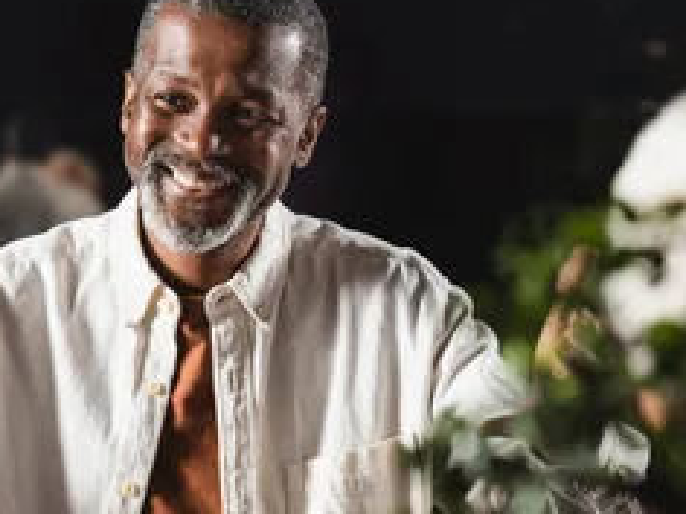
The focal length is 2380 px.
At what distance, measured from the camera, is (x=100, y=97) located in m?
6.18

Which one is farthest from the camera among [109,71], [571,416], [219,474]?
[109,71]

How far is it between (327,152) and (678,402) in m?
5.12

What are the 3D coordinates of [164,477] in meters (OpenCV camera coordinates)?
(-0.22, 0.27, 2.92)

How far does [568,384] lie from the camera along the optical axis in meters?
1.11

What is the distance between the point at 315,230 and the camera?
10.3 feet

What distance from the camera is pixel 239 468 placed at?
9.59 ft

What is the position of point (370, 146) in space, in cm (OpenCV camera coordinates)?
(7, -29, 619)

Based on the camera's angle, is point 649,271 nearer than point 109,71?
Yes

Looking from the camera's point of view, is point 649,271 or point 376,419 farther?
point 376,419

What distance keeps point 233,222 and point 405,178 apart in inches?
128

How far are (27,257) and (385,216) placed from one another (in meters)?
3.14

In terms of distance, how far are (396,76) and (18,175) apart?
3.33 ft

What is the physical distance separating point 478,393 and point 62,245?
574 millimetres

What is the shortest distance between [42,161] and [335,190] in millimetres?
766

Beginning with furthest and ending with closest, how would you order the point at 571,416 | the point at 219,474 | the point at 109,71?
1. the point at 109,71
2. the point at 219,474
3. the point at 571,416

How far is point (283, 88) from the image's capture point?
3.01m

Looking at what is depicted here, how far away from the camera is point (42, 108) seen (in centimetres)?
617

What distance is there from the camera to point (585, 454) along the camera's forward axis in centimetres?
108

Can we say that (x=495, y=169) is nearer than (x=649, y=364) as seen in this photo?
No

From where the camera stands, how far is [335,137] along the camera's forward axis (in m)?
6.19

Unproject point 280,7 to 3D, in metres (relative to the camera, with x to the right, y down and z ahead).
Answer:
(-0.08, -0.32, 3.03)

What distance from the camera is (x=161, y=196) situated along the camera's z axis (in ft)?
9.77
